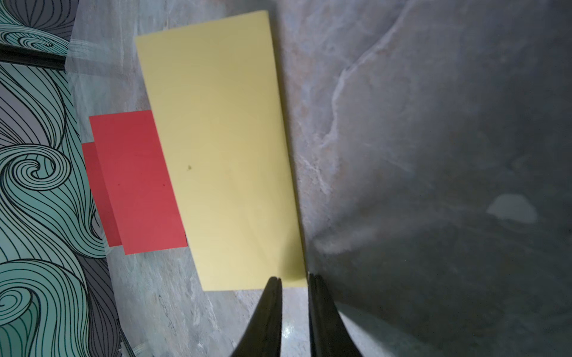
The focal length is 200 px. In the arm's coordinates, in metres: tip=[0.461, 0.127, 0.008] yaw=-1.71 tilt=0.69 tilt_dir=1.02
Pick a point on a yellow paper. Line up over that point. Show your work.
Yellow paper: pixel (207, 65)
Going straight down, the gripper lands at: (298, 284)
Offset right in the image ~ -0.036 m
Offset up in the image ~ 0.095 m
Image right, in the arm's axes = (cos(yaw), sin(yaw)) = (cos(-1.71), sin(-1.71)) = (-0.139, -0.990)
Image up, in the arm's axes = (-sin(yaw), cos(yaw)) = (0.990, -0.139)
Move = offset right * image right + offset up * image up = -0.036 * (-0.139, -0.990) + 0.095 * (0.990, -0.139) = (0.099, 0.022) m
New position = tip + move = (0.461, 0.127) + (0.099, 0.022) = (0.560, 0.149) m
Distance to move = sqrt(0.099**2 + 0.022**2) = 0.101 m
Already lined up (within 0.02 m)? 0.101 >= 0.02, so no
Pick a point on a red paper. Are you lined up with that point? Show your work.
Red paper: pixel (130, 153)
Going straight down, the gripper lands at: (298, 284)
Offset right in the image ~ -0.171 m
Offset up in the image ~ 0.051 m
Image right, in the arm's axes = (cos(yaw), sin(yaw)) = (cos(-1.71), sin(-1.71)) = (-0.139, -0.990)
Image up, in the arm's axes = (-sin(yaw), cos(yaw)) = (0.990, -0.139)
Move = offset right * image right + offset up * image up = -0.171 * (-0.139, -0.990) + 0.051 * (0.990, -0.139) = (0.074, 0.162) m
New position = tip + move = (0.461, 0.127) + (0.074, 0.162) = (0.535, 0.289) m
Distance to move = sqrt(0.074**2 + 0.162**2) = 0.178 m
Lined up (within 0.02 m)? 0.178 >= 0.02, so no
